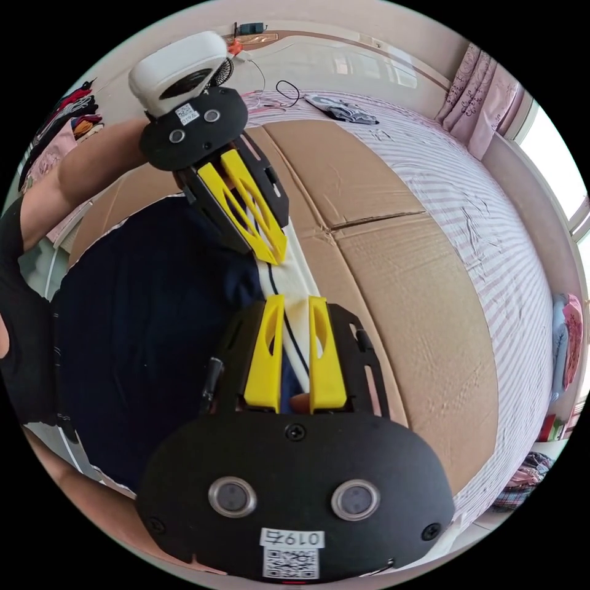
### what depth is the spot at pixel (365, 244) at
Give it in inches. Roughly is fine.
10 inches

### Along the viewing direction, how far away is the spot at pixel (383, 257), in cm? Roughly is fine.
24 centimetres

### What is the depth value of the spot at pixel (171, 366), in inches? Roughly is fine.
7 inches

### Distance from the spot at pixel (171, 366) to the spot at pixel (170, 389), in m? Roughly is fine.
0.03 metres

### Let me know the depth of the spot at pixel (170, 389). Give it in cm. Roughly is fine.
17 centimetres

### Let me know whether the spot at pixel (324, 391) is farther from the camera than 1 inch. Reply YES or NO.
YES

